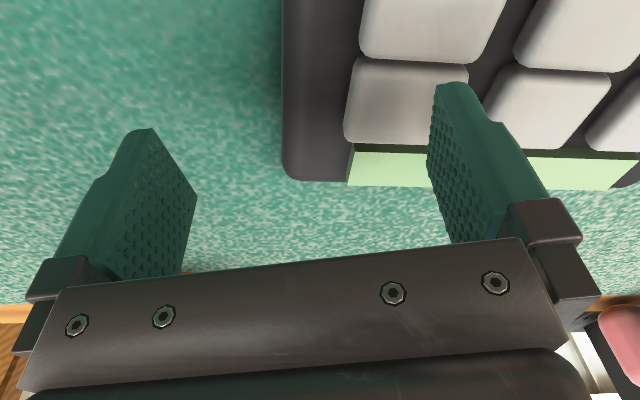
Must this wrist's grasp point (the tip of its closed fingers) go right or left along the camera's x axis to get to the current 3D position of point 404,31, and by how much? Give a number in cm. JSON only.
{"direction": "right", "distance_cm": 3.5}

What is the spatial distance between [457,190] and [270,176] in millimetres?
135

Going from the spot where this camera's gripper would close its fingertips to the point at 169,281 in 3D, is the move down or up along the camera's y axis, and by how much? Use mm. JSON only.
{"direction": "down", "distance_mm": 36}

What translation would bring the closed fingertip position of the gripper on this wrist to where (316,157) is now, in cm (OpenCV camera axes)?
(0.6, -0.2, 4.7)

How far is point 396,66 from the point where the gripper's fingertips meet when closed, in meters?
0.046

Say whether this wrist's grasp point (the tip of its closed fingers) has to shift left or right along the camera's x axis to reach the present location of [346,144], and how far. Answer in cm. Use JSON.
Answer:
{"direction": "right", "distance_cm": 2.0}

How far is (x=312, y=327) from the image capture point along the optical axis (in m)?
0.061

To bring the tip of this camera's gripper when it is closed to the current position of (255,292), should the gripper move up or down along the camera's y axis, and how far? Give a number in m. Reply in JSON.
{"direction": "down", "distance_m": 0.037}

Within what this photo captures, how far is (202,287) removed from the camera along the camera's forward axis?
6.9cm

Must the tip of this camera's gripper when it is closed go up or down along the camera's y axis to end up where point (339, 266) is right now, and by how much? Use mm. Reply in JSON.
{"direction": "down", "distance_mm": 32}

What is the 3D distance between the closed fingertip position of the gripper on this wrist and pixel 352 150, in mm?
47

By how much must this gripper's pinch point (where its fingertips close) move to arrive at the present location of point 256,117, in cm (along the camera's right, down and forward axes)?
(-2.5, -2.3, 5.0)

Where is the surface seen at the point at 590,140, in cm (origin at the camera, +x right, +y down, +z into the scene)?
(13.0, -2.9, 16.7)

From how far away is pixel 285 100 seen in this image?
15.6 centimetres

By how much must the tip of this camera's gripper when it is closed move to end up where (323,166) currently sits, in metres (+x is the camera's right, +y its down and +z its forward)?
(0.009, 0.002, 0.053)

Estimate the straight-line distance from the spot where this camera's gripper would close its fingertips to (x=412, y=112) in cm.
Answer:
4.9

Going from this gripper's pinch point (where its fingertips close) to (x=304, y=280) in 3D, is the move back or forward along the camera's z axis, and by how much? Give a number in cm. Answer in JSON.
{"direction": "back", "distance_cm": 6.3}

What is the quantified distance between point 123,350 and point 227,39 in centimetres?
12.8

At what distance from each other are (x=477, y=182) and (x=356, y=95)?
66mm

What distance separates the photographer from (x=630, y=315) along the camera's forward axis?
39.7 centimetres
